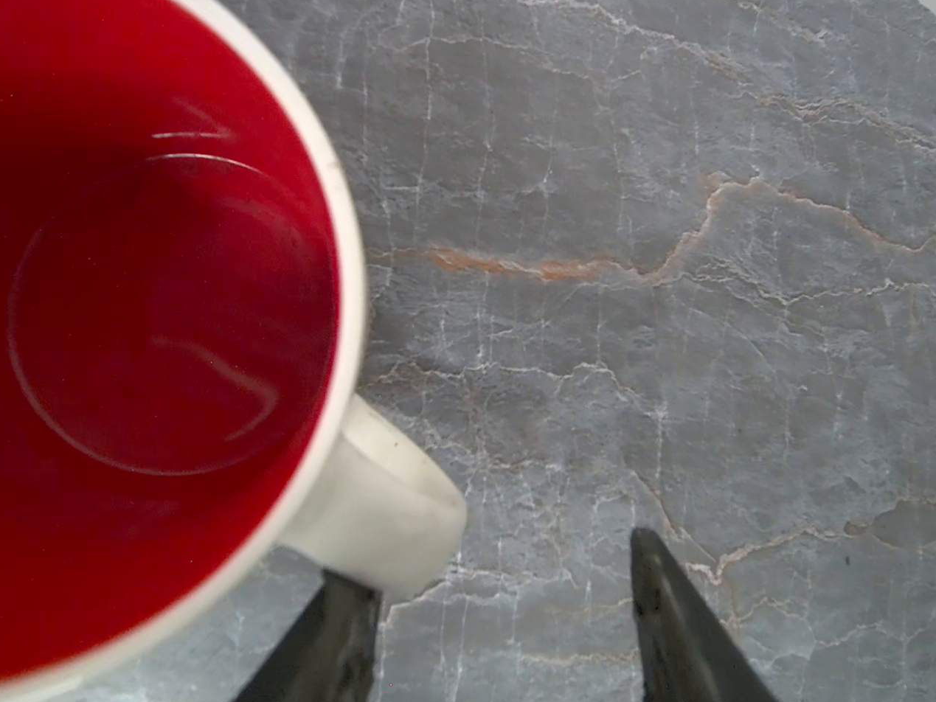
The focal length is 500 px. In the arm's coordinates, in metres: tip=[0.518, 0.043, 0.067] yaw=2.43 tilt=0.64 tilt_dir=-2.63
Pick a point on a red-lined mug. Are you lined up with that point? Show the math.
Red-lined mug: at (48, 240)
Spot straight below the gripper: (453, 491)
Error right in the image ≈ -0.098 m
Error up in the image ≈ 0.062 m
Image right, in the arm's axes = (cos(yaw), sin(yaw)) = (cos(2.43), sin(2.43)) = (-0.757, 0.653)
Image up, in the arm's axes = (-sin(yaw), cos(yaw)) = (-0.653, -0.757)
Move = error right × image right + error up × image up = -0.098 × (-0.757, 0.653) + 0.062 × (-0.653, -0.757) = (0.034, -0.111) m
Goal = tip + move = (0.518, 0.043) + (0.034, -0.111) = (0.552, -0.068) m
Length of the move = √(0.034² + (-0.111)²) = 0.116 m
Lined up (within 0.02 m)? 0.116 ≥ 0.02, so no
